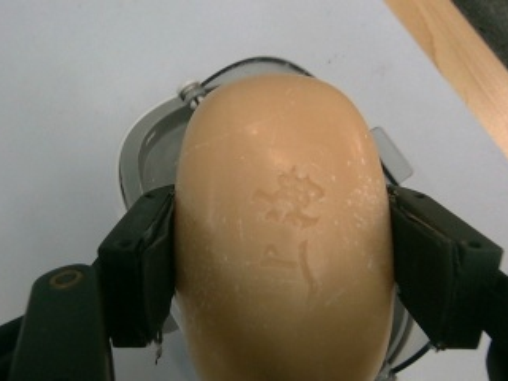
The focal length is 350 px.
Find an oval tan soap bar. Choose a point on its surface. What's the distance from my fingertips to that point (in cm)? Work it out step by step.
Where the fingertips would meet: pixel (279, 210), depth: about 11.2 cm
Oval tan soap bar: pixel (283, 246), depth: about 6.8 cm
Forward = object depth - fingertip depth = 6.8 - 11.2 = -4.4 cm
Right of the fingertips: about -0.3 cm
Down from the fingertips: about 0.5 cm
Straight-line distance = sqrt(forward^2 + right^2 + down^2) = sqrt((-4.4)^2 + (-0.3)^2 + 0.5^2) = 4.4 cm
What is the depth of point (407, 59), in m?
0.199
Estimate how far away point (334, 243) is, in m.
0.069
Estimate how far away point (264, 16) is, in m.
0.198
